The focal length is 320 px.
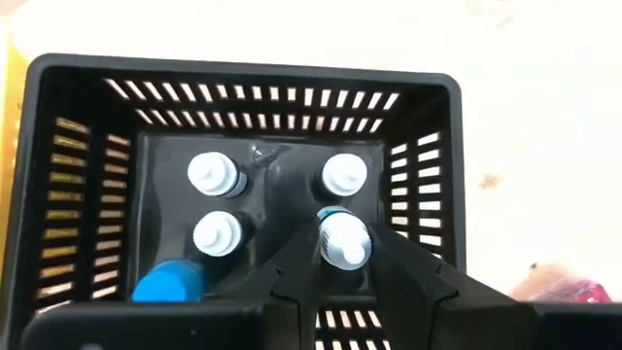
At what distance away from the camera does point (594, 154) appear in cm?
18.5

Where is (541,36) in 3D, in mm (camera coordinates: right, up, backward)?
(139, 87, -190)

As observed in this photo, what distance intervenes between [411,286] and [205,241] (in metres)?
0.083

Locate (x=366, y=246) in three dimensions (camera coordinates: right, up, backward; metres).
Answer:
(0.016, -0.020, -0.094)

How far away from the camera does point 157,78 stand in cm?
12.5

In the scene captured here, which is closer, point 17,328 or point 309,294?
point 309,294

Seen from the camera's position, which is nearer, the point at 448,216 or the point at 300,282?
the point at 300,282

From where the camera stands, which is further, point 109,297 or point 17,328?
point 109,297

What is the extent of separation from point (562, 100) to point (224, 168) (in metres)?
0.199

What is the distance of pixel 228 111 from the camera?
0.150 meters

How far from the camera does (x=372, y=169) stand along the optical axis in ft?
0.572

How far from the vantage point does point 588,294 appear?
160 mm

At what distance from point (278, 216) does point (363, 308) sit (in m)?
0.066

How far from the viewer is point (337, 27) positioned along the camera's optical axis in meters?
0.181

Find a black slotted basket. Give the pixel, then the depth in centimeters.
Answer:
(427, 166), 13.7 centimeters

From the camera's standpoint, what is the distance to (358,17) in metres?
0.183

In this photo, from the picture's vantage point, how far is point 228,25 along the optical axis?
0.177m
